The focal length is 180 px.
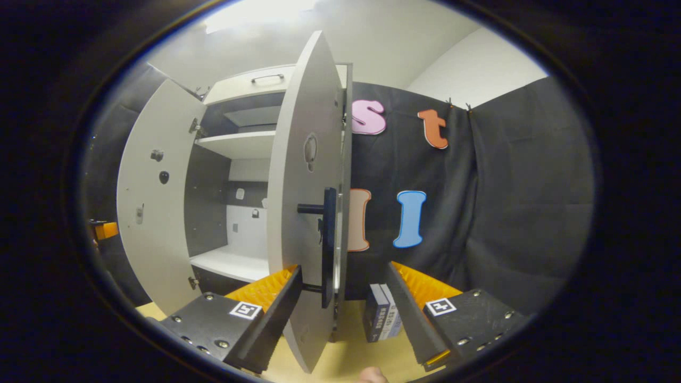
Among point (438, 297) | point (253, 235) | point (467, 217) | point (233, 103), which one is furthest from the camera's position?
point (467, 217)

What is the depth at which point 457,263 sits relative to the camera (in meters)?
0.740

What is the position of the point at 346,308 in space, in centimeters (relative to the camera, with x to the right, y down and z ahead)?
(2.5, 64.6, 68.2)

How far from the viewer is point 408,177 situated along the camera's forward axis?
756 millimetres

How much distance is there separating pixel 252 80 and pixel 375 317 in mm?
983

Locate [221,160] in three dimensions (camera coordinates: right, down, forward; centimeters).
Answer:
(-47.8, -15.9, 54.5)

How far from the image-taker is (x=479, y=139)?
69.2 centimetres

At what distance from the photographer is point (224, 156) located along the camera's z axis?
1.840ft

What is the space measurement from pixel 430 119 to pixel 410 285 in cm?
97.6

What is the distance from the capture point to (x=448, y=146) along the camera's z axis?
0.763 metres

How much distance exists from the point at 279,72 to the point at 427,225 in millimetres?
974

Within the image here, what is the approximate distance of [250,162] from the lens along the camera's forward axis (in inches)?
24.98

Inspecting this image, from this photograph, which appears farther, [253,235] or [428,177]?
[428,177]

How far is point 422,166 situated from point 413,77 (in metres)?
1.852

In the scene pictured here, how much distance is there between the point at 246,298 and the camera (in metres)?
0.076

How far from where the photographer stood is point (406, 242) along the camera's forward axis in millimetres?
752

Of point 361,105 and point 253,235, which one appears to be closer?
point 253,235

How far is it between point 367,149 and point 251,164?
0.522 meters

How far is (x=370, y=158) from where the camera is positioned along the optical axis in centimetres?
75.4

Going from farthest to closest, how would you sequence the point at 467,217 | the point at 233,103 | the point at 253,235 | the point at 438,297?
the point at 467,217 > the point at 253,235 > the point at 233,103 > the point at 438,297

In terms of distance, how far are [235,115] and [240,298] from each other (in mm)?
702

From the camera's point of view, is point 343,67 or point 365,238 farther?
point 365,238

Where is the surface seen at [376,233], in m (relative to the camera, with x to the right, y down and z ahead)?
(0.165, 0.196, 0.750)
